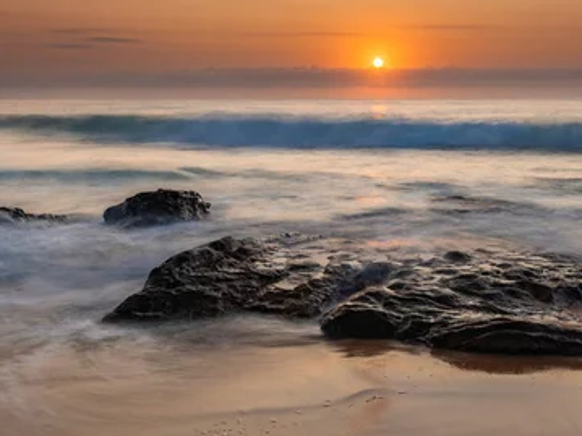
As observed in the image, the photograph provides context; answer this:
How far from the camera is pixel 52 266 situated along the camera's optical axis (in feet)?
27.5

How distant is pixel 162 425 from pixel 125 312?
2.29 meters

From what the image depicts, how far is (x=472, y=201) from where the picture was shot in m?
12.7

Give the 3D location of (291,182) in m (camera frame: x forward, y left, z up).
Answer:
(16.93, -0.01, 0.77)

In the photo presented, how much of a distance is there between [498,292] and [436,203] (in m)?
6.66

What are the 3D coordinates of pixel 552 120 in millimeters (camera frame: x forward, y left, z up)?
(33502, -11512, 4282)

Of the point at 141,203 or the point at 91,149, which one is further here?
the point at 91,149

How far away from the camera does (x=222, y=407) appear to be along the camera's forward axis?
4.09 meters

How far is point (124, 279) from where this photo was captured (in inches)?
308

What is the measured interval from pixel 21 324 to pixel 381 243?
163 inches

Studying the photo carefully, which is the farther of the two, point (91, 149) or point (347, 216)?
point (91, 149)

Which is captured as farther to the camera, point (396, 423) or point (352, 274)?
point (352, 274)

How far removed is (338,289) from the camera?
644cm

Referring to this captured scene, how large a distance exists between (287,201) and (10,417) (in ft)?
31.6

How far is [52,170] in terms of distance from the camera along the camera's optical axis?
65.3ft

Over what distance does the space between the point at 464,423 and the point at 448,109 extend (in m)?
45.5

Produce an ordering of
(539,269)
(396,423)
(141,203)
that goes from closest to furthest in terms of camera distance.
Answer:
(396,423) → (539,269) → (141,203)

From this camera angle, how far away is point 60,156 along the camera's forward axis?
80.3 ft

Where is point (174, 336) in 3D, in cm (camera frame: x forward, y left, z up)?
(551, 79, -81)

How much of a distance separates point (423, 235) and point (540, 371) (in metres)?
5.07

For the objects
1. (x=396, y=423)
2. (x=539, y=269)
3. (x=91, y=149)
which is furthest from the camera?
(x=91, y=149)

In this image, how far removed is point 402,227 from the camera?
33.0ft

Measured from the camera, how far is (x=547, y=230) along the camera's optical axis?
991 centimetres
